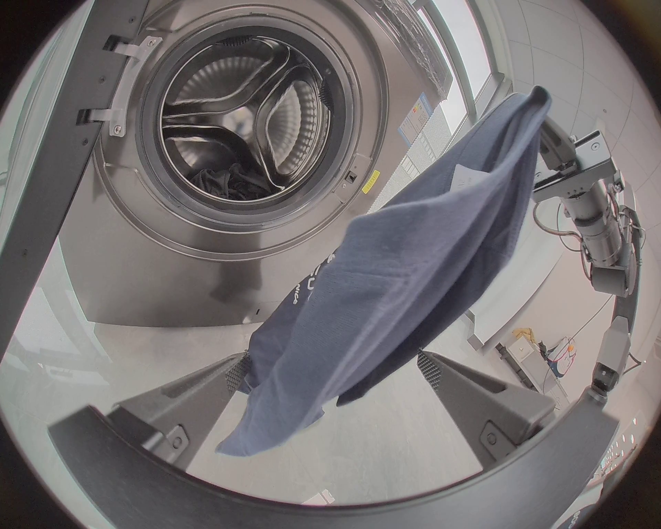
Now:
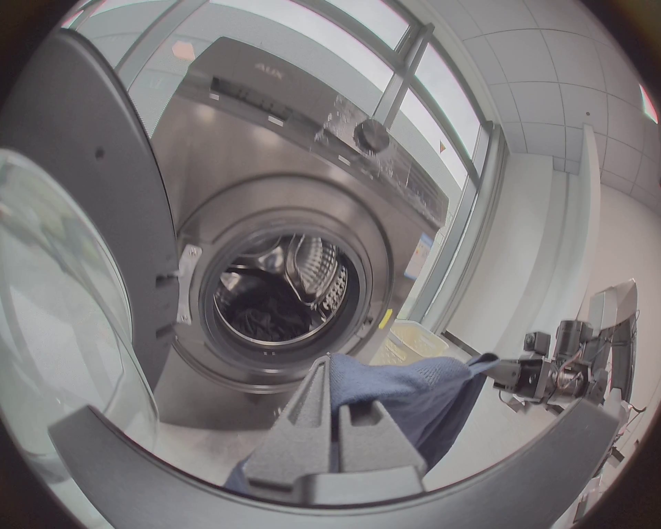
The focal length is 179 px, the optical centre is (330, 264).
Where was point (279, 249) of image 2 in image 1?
[249, 112]
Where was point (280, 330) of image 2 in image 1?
[239, 196]
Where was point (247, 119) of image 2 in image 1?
out of view
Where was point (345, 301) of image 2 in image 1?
[324, 152]
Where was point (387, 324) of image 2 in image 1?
[372, 190]
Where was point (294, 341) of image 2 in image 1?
[255, 200]
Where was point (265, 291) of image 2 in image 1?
[228, 162]
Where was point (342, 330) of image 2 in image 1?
[315, 183]
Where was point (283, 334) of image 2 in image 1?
[243, 198]
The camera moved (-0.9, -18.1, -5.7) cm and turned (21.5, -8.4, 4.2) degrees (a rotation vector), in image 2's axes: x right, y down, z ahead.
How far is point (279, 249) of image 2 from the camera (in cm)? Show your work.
In image 1: (249, 112)
Lens distortion: too large to triangulate
Depth: about 55.1 cm
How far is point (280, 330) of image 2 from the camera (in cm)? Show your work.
In image 1: (239, 196)
Lens distortion: too large to triangulate
Depth: about 46.8 cm
